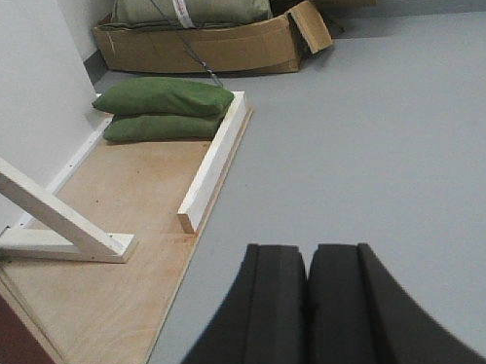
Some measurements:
depth at the green sack at pixel (x=144, y=94) - 1.7 metres
length (the green sack at pixel (x=144, y=94)) - 0.5 metres
